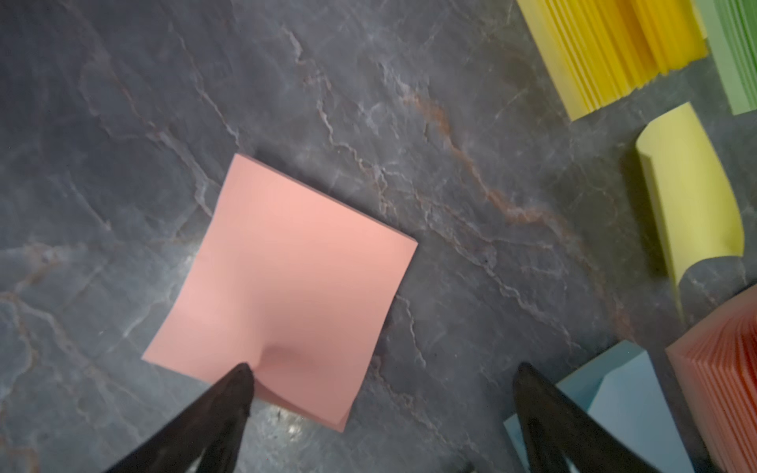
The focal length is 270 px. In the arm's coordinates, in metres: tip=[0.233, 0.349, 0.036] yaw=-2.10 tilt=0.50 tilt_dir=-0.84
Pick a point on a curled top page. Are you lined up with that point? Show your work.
Curled top page: pixel (290, 286)
Spot straight below the gripper: (373, 352)
Gap right in the image: about -0.036 m
Gap up in the image: about 0.029 m
Image right, in the arm's axes = (cos(yaw), sin(yaw)) = (cos(-2.10), sin(-2.10)) = (-0.505, -0.863)
Image up, in the arm's axes = (-sin(yaw), cos(yaw)) = (0.863, -0.505)
Move = gap right * image right + gap up * image up = -0.036 * (-0.505, -0.863) + 0.029 * (0.863, -0.505) = (0.043, 0.016) m
Target = tip + move = (0.233, 0.349) + (0.043, 0.016) = (0.276, 0.365) m
Length of the move = sqrt(0.043^2 + 0.016^2) = 0.046 m
Lined up (within 0.02 m)? 0.046 >= 0.02, so no
